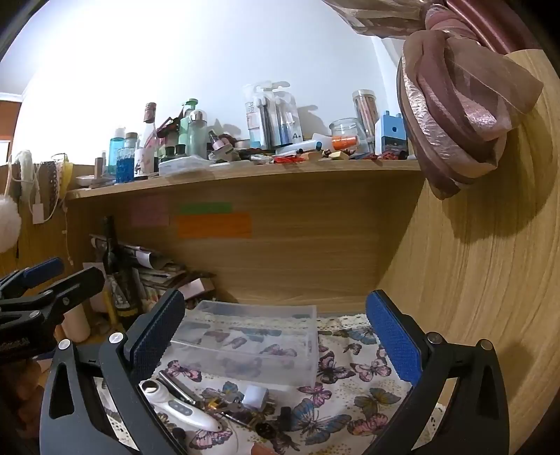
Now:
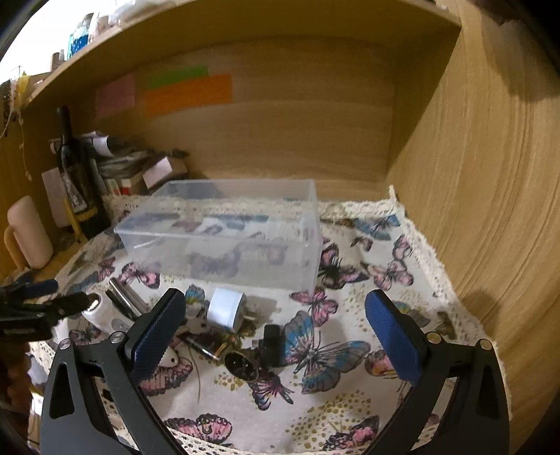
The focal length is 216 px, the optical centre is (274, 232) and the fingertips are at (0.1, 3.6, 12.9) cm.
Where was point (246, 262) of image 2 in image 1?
[266, 366]
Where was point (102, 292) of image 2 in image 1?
[157, 380]
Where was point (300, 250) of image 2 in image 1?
[305, 358]
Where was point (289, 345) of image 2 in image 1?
[297, 419]
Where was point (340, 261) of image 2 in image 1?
[334, 364]
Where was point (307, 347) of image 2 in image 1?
[309, 420]
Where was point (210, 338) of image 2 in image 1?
[244, 415]
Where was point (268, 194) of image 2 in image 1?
[280, 314]
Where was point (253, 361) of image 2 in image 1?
[274, 426]
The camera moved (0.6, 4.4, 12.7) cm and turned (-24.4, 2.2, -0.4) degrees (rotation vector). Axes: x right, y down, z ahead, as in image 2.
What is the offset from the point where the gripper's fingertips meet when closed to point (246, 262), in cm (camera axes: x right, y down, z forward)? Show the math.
Same point in image 1: (266, 366)
Lens distortion: too large to triangulate
Depth ≈ 22.3 cm
Right of the camera = (x - centre x) × depth / focal length = (246 - 274) × 22.3 / 216 = -2.9 cm
Down from the camera = (y - centre y) × depth / focal length = (262 - 232) × 22.3 / 216 = 3.1 cm
From the fingertips = (right, down, depth) - fingertips = (-2.9, 3.1, 22.3) - (0.1, 3.6, 12.9) = (-3.0, -0.5, 9.4) cm
Between the fingers? no
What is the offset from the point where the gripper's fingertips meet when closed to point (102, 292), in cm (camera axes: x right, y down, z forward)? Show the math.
Same point in image 1: (157, 380)
Lens distortion: too large to triangulate
Depth ≈ 22.3 cm
Right of the camera ≈ -24.1 cm
Down from the camera ≈ 8.4 cm
From the fingertips = (right, down, depth) - fingertips = (-24.1, 8.4, 22.3) - (0.1, 3.6, 12.9) = (-24.2, 4.8, 9.4) cm
Between the fingers? no
